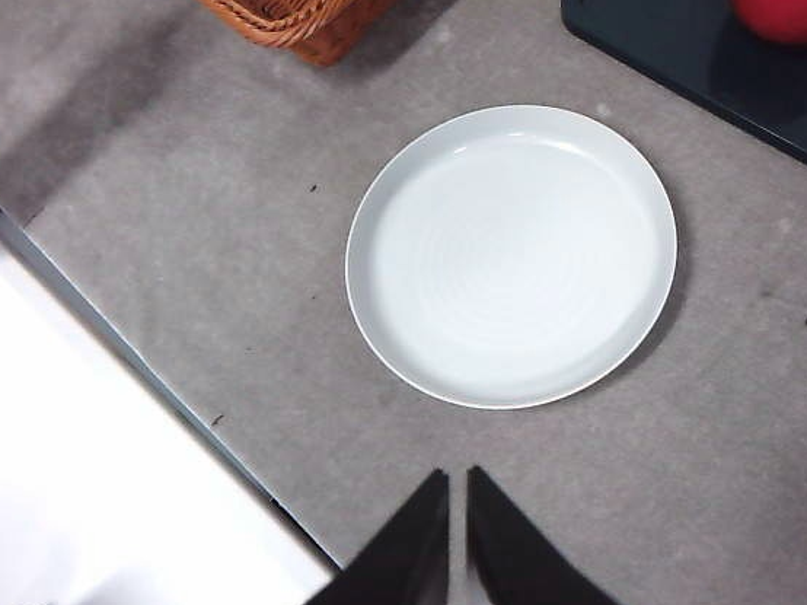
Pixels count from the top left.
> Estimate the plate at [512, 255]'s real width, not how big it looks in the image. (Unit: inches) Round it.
7 inches
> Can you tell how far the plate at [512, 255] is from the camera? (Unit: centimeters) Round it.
38 centimeters
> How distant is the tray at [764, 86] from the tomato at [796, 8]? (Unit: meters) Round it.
0.05 meters
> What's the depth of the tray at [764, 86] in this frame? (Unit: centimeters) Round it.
38 centimeters
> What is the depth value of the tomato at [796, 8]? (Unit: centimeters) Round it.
34 centimeters
